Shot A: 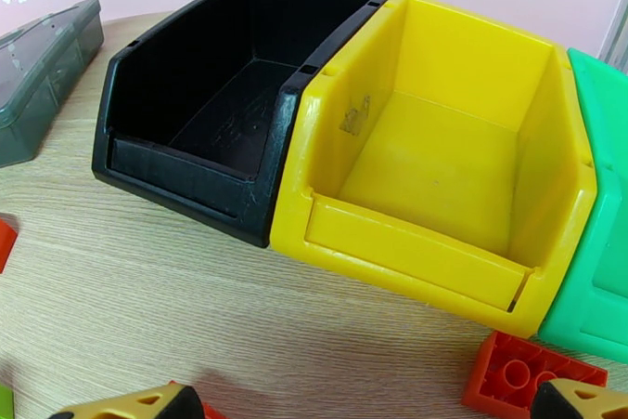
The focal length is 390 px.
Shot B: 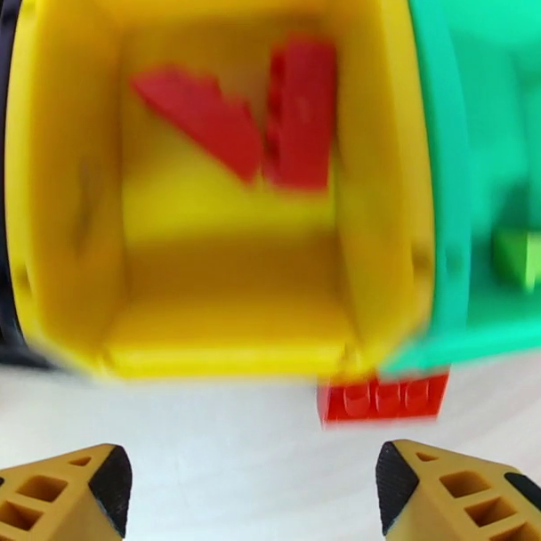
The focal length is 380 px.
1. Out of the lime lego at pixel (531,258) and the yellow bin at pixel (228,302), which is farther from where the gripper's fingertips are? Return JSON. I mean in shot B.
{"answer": "lime lego"}
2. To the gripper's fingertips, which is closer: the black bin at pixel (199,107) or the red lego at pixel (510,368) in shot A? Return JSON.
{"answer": "red lego"}
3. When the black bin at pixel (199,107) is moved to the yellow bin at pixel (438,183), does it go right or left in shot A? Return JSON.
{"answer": "right"}
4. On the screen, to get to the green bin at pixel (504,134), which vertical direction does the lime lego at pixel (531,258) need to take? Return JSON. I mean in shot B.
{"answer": "up"}
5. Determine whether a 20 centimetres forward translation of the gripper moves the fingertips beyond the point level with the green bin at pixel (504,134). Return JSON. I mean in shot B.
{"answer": true}
